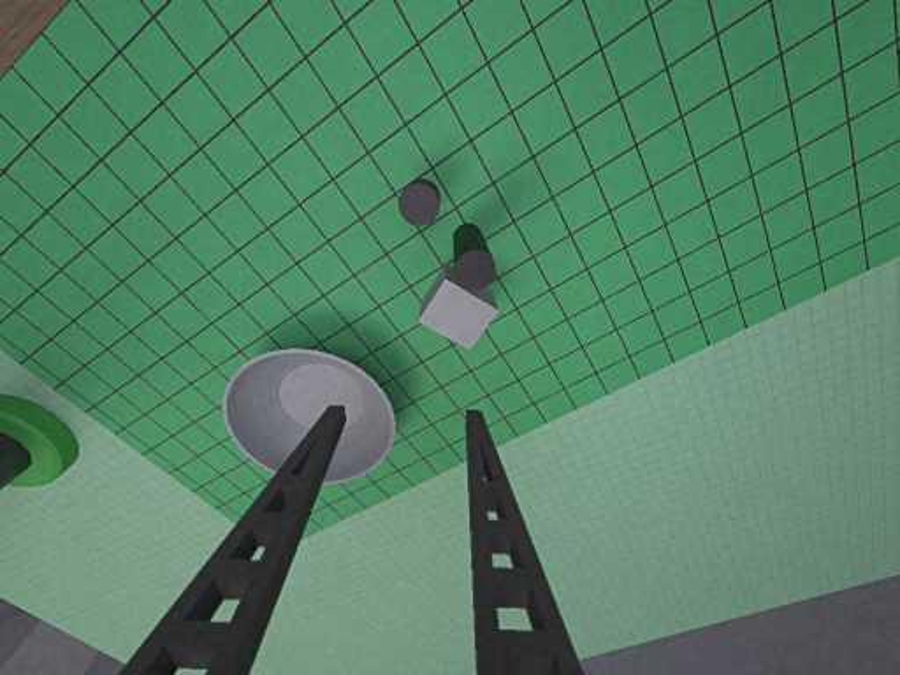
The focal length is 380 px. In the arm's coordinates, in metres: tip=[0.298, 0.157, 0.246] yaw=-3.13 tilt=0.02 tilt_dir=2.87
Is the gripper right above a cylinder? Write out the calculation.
Cylinder: at (471, 259)
Where the gripper would land: (430, 250)
Offset right in the picture ≈ 0.024 m
Offset up in the picture ≈ 0.015 m (measured in the arm's xy plane; from this camera angle, the point appears below the landing spot)
Picture right, in the arm's axes = (cos(yaw), sin(yaw)) = (cos(-3.13), sin(-3.13)) = (-1.000, -0.012)
Picture up, in the arm's axes = (-sin(yaw), cos(yaw)) = (0.012, -1.000)
Move = offset right * picture right + offset up * picture up = 0.024 * (-1.000, -0.012) + 0.015 * (0.012, -1.000) = (-0.024, -0.015) m
New position = tip + move = (0.298, 0.157) + (-0.024, -0.015) = (0.274, 0.142) m
Distance to move = sqrt((-0.024)^2 + (-0.015)^2) = 0.028 m
Lined up (within 0.02 m)? 0.028 >= 0.02, so no
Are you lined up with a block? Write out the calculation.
Block: at (457, 310)
Where the gripper would land: (430, 250)
Offset right in the picture ≈ 0.021 m
Offset up in the picture ≈ -0.030 m
Picture right, in the arm's axes = (cos(yaw), sin(yaw)) = (cos(-3.13), sin(-3.13)) = (-1.000, -0.012)
Picture up, in the arm's axes = (-sin(yaw), cos(yaw)) = (0.012, -1.000)
Move = offset right * picture right + offset up * picture up = 0.021 * (-1.000, -0.012) + (-0.030) * (0.012, -1.000) = (-0.021, 0.030) m
New position = tip + move = (0.298, 0.157) + (-0.021, 0.030) = (0.277, 0.187) m
Distance to move = sqrt((-0.021)^2 + 0.030^2) = 0.037 m
Lined up (within 0.02 m)? 0.037 >= 0.02, so no
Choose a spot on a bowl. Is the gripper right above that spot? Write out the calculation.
Bowl: at (296, 399)
Where the gripper would land: (430, 250)
Offset right in the picture ≈ -0.111 m
Offset up in the picture ≈ -0.130 m
Picture right, in the arm's axes = (cos(yaw), sin(yaw)) = (cos(-3.13), sin(-3.13)) = (-1.000, -0.012)
Picture up, in the arm's axes = (-sin(yaw), cos(yaw)) = (0.012, -1.000)
Move = offset right * picture right + offset up * picture up = -0.111 * (-1.000, -0.012) + (-0.130) * (0.012, -1.000) = (0.109, 0.131) m
New position = tip + move = (0.298, 0.157) + (0.109, 0.131) = (0.407, 0.288) m
Distance to move = sqrt(0.109^2 + 0.131^2) = 0.170 m
Lined up (within 0.02 m)? 0.170 >= 0.02, so no
